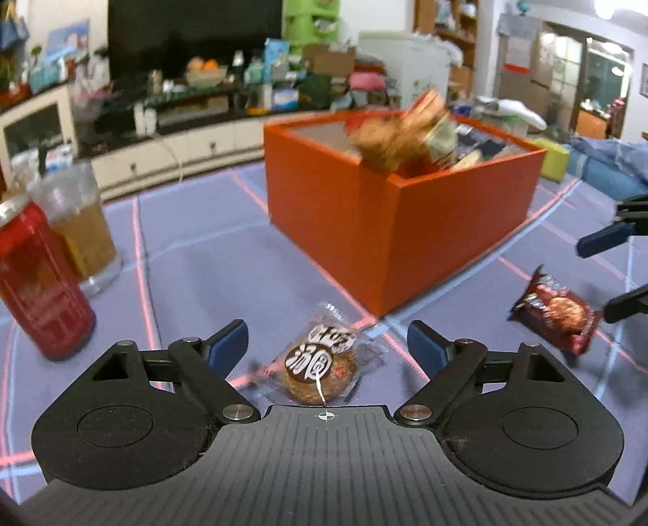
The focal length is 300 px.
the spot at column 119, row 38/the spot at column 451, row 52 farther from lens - the spot at column 451, row 52
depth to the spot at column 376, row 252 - 18.6 cm
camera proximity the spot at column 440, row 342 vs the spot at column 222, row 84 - the spot at column 440, row 342
